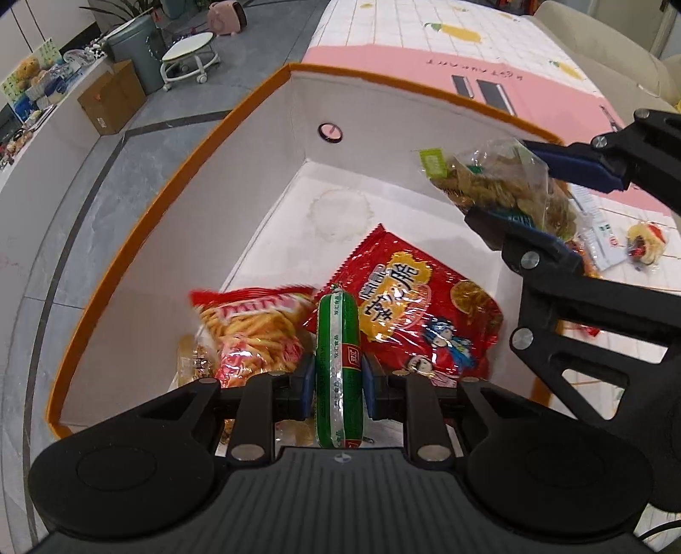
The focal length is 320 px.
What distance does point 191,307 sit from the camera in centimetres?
20.7

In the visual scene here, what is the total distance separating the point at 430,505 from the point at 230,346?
0.124 meters

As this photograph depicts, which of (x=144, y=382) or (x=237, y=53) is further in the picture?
(x=237, y=53)

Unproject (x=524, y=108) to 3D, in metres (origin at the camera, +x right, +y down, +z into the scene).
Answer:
(0.254, -0.249, 0.337)

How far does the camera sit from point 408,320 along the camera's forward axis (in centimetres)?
18.3

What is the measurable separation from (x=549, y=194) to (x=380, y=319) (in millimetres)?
116

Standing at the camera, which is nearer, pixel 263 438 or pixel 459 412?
pixel 263 438

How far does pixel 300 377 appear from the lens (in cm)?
10.9

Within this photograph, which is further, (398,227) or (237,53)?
(237,53)

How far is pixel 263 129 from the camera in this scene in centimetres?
20.6

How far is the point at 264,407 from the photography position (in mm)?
79

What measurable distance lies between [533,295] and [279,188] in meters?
0.231

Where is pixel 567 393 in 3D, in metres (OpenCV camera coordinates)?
(0.058, 0.028, 0.064)

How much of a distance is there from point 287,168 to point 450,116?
145mm

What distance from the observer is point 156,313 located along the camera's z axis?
0.565 ft

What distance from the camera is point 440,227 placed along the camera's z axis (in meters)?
0.257

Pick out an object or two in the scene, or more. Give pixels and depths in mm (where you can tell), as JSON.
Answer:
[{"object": "green sausage stick", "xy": [338, 362], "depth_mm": 138}, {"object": "beige sofa", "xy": [596, 46]}]

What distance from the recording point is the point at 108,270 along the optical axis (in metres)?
0.127
